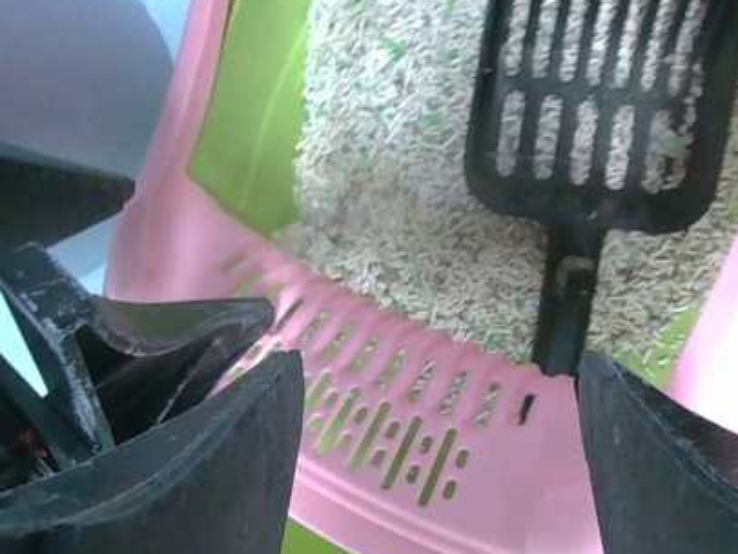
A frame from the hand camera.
- the black slotted scoop @ x=611, y=73 depth: 28.9 centimetres
- pixel x=735, y=503 z-depth: 7.0 centimetres
- pixel x=636, y=237/pixel x=92, y=356 closer to camera: pixel x=92, y=356
- nearer of pixel x=711, y=485 and pixel x=536, y=0: pixel x=711, y=485
- distant one of pixel x=558, y=525, pixel x=81, y=339: pixel x=558, y=525
- measured distance pixel x=636, y=237 to pixel x=536, y=0: 10.7 centimetres
